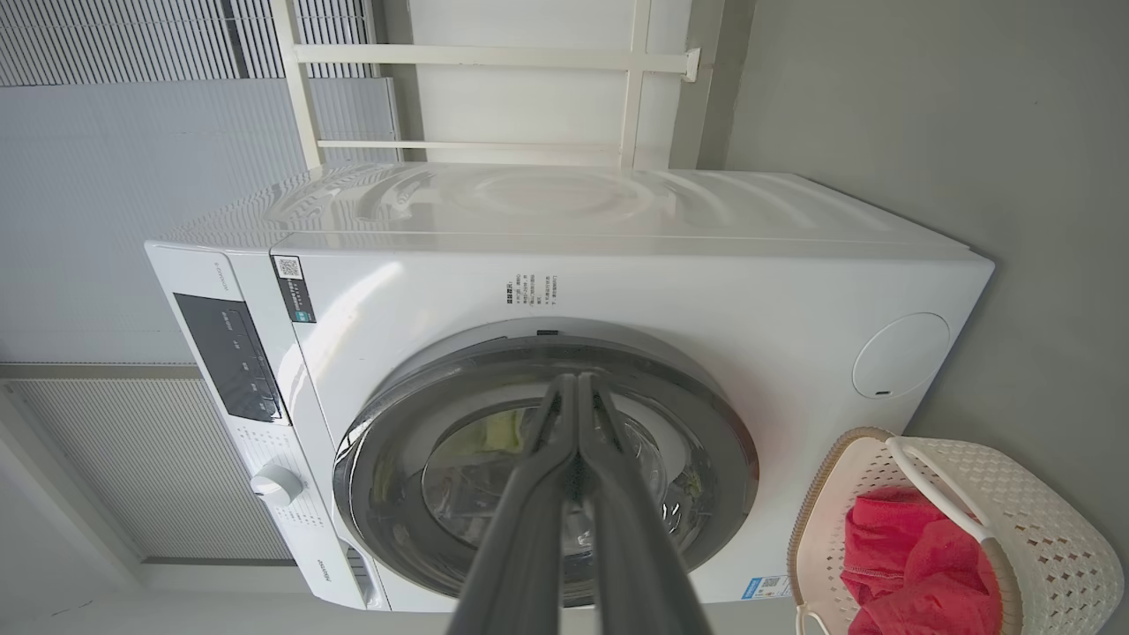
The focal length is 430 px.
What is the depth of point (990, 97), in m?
0.402
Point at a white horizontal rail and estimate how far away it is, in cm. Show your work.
Position in the image: (311, 54)
Edge pixels: (294, 50), (696, 63)
Size in pixels = √((696 - 294)² + (63 - 50)²) = 402 px
Physical size ≈ 80.5 cm
Depth = focal length · physical size / size in pixels = 430 · 80.5 / 402 = 86.1 cm
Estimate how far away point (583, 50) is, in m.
0.873
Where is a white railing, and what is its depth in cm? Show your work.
Position in the image: (632, 60)
Edge pixels: (287, 84), (641, 84)
Size in pixels = 641 - 287 = 354 px
Physical size ≈ 71.8 cm
Depth = focal length · physical size / size in pixels = 430 · 71.8 / 354 = 87.2 cm
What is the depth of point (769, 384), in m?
0.434
